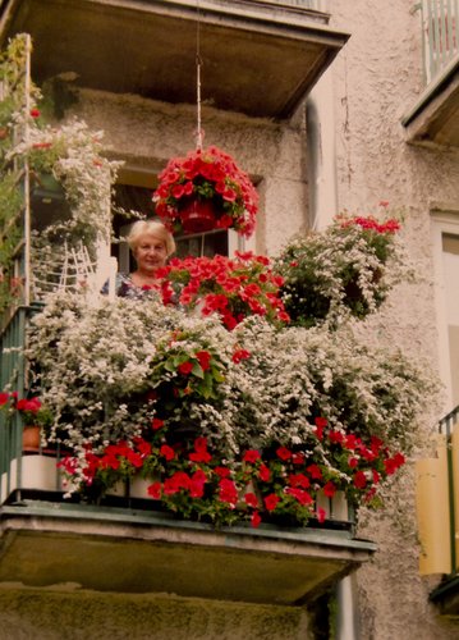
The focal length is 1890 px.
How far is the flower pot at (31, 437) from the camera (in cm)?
1000.0
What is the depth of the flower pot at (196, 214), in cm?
1134.4
